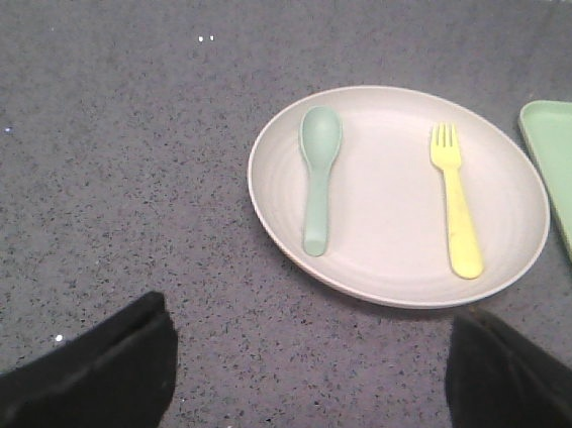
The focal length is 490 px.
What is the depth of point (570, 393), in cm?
7.5
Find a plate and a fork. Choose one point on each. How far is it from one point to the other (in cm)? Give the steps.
Plate: at (385, 257), depth ≈ 35.9 cm
Fork: at (466, 257), depth ≈ 35.2 cm
Gap in the image plane ≈ 5.6 cm
Depth gap = 35.9 - 35.2 = 0.7 cm
Distance = √(gap in the image plane² + depth gap²) = √(5.6² + 0.7²) = 5.6 cm
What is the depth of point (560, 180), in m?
0.429
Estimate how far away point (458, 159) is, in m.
0.420
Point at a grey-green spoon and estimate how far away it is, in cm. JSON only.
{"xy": [319, 133], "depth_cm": 41.5}
